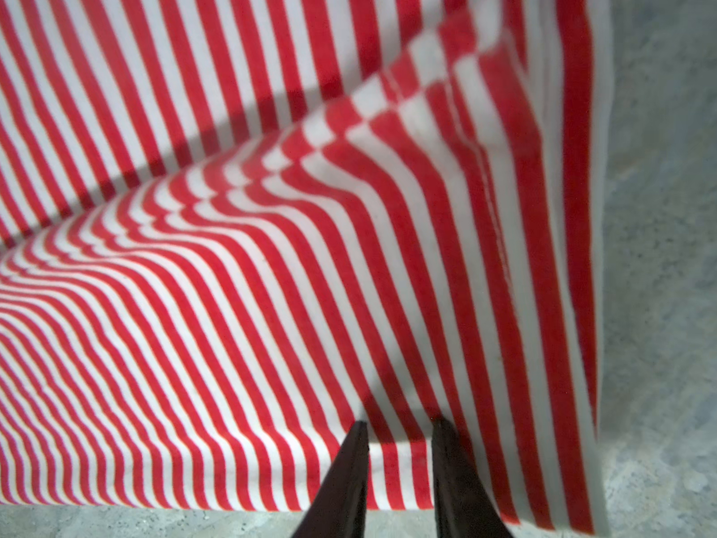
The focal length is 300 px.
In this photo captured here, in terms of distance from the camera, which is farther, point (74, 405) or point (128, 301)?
point (74, 405)

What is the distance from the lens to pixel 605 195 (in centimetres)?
6.4

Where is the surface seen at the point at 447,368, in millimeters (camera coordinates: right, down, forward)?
(26, 26, 84)

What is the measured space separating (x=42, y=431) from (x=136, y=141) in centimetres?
14.3

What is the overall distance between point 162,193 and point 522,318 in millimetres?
98

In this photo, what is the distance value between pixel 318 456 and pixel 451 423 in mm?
51

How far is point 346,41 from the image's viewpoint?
0.218 feet

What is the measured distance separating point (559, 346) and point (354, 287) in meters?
0.055

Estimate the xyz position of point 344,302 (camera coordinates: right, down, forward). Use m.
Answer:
(-0.003, 0.009, 0.088)

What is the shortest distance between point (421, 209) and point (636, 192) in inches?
1.92

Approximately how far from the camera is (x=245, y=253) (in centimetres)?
9.2

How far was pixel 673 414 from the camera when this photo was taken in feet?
0.242

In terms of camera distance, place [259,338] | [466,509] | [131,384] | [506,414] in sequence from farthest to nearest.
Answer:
[131,384], [259,338], [506,414], [466,509]

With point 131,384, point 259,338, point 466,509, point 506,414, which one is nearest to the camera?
point 466,509

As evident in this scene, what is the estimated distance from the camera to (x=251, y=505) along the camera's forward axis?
124 mm

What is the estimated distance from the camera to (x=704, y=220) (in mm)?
59

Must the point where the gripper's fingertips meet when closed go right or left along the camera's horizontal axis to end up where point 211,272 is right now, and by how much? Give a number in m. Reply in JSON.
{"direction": "left", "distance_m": 0.056}

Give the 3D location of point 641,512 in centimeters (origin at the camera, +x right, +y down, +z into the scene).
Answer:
(8.9, 7.1, 8.5)

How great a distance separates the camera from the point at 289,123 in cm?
7.6

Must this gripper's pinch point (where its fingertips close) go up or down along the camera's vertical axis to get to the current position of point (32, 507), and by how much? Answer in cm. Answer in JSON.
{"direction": "down", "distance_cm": 6.0}

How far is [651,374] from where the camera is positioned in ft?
0.237

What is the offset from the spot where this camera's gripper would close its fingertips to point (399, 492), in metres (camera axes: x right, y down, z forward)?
(0.003, 0.020, 0.005)

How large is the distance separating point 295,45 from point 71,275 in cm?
10.1

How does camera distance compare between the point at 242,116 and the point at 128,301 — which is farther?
the point at 128,301

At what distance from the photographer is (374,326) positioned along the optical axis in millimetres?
87

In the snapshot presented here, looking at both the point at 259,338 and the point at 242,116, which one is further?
the point at 259,338

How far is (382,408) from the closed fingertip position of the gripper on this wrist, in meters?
0.010
